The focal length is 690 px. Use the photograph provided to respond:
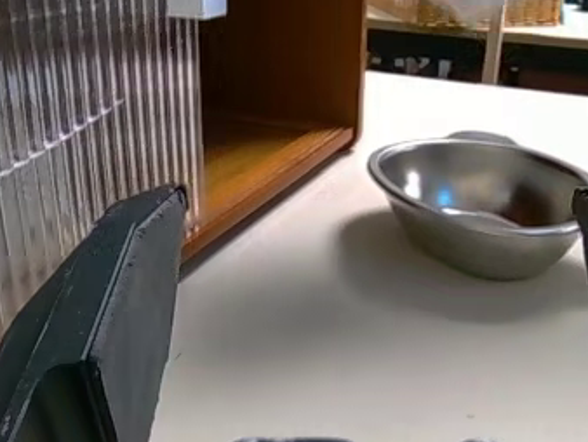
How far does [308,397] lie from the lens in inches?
11.49

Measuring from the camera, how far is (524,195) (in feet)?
1.423

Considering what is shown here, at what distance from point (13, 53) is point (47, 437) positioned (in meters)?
0.218

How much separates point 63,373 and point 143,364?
0.054 feet

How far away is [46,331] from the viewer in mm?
74

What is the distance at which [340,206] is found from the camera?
1.527ft

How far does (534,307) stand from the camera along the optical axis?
1.148 ft

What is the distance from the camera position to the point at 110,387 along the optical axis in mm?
74

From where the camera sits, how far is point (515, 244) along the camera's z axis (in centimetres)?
34.8

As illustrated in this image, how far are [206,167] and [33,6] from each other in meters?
0.223

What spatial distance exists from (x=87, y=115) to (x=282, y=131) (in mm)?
264

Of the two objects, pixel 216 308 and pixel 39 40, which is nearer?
pixel 39 40

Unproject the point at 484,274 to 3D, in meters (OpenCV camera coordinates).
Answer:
(0.106, 0.029, 0.375)

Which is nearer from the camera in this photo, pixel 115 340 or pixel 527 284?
pixel 115 340

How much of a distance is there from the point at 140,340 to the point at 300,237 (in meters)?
0.338

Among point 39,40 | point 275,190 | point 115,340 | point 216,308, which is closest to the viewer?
point 115,340

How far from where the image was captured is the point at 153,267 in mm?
93

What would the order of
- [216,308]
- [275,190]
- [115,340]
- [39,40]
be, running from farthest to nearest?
[275,190]
[216,308]
[39,40]
[115,340]

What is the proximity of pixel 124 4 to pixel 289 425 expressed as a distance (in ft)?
0.630

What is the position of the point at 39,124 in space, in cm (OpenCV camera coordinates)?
(-10.0, -3.9, 27.4)

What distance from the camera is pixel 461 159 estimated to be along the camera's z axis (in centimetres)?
44.7

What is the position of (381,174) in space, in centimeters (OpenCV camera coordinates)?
(5.3, -2.8, 40.4)
